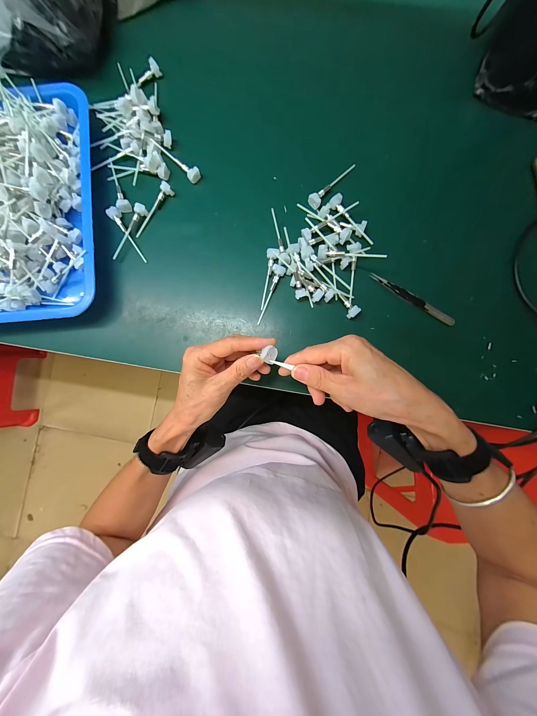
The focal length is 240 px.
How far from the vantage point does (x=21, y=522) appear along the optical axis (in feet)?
3.61

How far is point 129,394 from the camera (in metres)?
1.25

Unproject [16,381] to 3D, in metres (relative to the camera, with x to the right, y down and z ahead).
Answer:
(-1.079, 0.103, 1.030)

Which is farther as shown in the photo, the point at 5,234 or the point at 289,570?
the point at 5,234

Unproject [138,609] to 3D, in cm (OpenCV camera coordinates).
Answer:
(-8.8, 17.0, 16.3)

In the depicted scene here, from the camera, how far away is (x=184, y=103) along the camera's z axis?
36.8 centimetres

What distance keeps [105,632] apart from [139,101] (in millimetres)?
575

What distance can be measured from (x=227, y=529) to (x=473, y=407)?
0.35 metres

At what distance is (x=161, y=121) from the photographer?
0.36 m

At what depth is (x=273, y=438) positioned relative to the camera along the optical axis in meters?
0.41

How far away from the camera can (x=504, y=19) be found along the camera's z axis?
0.31 m

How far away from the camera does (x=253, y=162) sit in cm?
36.2

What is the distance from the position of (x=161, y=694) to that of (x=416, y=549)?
65.5 centimetres

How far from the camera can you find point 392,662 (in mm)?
155

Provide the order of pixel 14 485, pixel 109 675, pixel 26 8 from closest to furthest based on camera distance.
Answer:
pixel 109 675, pixel 26 8, pixel 14 485

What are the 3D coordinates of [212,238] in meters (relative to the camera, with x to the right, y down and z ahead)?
(-0.083, -0.177, 0.356)

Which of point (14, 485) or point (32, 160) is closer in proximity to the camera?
point (32, 160)

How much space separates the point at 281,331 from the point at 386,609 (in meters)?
0.29

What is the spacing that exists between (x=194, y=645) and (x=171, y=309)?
0.33m

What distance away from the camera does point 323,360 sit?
0.739 feet

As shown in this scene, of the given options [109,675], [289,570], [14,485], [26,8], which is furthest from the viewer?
[14,485]

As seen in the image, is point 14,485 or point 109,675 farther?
point 14,485

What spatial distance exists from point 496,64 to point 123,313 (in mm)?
615
